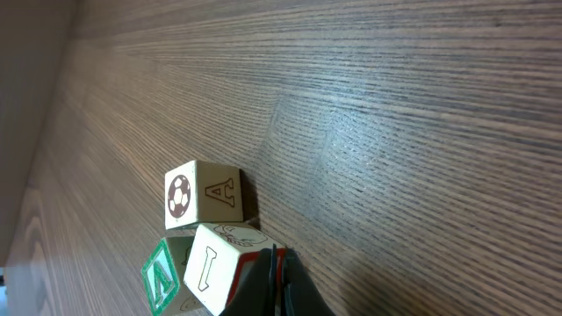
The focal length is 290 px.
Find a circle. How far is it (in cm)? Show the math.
Position in the image: (180, 188)
Edge pixels: (178, 175), (178, 218)
Apparent size = 218 - 175 = 43 px
True size ≈ 2.1 cm
Distance from the camera = focal length * true size / apparent size = 290 * 2.1 / 43 = 14.2 cm
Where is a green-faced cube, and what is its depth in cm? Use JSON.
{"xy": [172, 299], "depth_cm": 13.2}
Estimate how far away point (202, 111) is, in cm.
19.5
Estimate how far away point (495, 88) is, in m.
0.088
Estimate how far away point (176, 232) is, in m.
0.190
